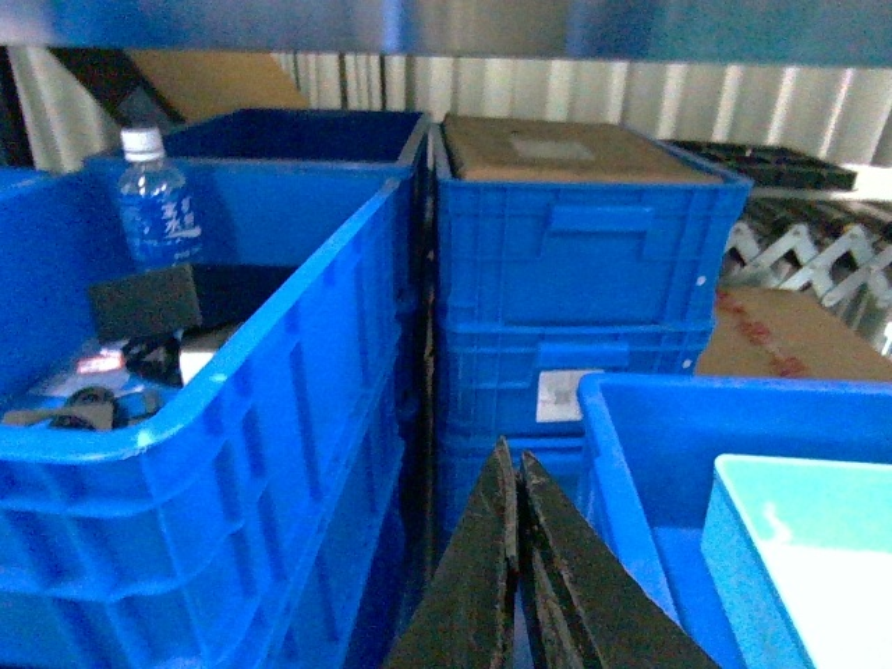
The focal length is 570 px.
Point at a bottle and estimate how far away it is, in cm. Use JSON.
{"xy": [162, 230], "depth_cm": 52.4}
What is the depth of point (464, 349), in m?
0.626
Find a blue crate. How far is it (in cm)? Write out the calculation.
Position in the image: (534, 254)
Opposite edges: (437, 225), (724, 244)
Apparent size = sqrt((724 - 437)**2 + (244 - 225)**2) = 288 px
Actual size ~ 30.7 cm
Depth = focal length * actual size / apparent size = 570 * 30.7 / 288 = 60.8 cm
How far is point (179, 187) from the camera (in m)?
0.527
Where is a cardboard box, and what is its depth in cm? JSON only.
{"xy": [491, 149], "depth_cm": 68.7}
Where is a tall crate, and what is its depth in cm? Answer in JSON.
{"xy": [156, 535], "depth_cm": 21.3}
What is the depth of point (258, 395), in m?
0.270
